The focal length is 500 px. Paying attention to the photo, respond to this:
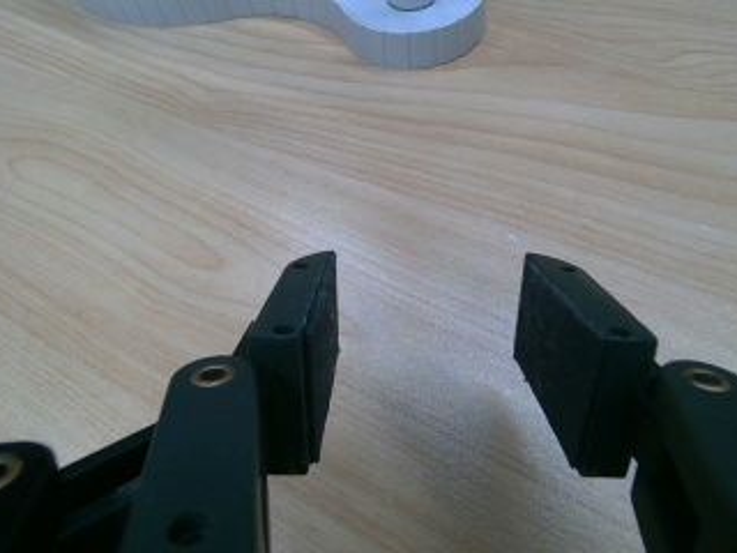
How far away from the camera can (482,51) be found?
0.647 feet

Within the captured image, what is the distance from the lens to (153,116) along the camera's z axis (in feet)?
0.644

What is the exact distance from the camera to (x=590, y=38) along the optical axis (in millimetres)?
195

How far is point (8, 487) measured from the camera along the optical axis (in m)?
0.054

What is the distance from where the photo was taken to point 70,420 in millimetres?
129

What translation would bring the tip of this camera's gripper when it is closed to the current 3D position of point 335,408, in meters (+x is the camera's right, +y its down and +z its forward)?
(-0.021, 0.026, 0.011)

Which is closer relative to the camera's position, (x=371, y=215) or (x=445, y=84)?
(x=371, y=215)

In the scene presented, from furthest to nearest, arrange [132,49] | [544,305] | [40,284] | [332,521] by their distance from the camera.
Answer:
[132,49]
[40,284]
[332,521]
[544,305]

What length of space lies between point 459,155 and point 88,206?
12.6 centimetres

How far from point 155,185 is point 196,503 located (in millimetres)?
147

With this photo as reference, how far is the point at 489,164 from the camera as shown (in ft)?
0.534

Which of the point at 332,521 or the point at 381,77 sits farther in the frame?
the point at 381,77

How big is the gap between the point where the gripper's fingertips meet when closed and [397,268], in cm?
3.4

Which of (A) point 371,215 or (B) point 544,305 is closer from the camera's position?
(B) point 544,305

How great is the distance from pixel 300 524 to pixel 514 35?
192 mm

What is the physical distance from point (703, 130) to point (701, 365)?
128mm

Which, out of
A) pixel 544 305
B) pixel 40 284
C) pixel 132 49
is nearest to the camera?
pixel 544 305

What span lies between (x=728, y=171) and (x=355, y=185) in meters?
0.117

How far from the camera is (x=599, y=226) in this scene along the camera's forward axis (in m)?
0.144

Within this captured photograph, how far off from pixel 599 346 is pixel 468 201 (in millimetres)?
91

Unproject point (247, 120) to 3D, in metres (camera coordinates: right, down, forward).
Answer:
(-0.045, -0.058, 0.188)

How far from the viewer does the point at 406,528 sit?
0.107 m

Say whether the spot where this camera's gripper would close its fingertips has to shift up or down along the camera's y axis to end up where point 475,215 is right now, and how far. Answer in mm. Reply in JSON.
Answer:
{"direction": "up", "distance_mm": 25}

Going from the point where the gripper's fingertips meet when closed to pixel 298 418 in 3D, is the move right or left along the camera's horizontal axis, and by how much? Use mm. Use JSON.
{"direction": "left", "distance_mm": 24}

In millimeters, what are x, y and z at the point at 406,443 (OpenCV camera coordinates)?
(9, 39, 117)

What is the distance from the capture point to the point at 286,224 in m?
0.158

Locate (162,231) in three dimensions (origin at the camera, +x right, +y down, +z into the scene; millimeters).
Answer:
(-66, -14, 162)
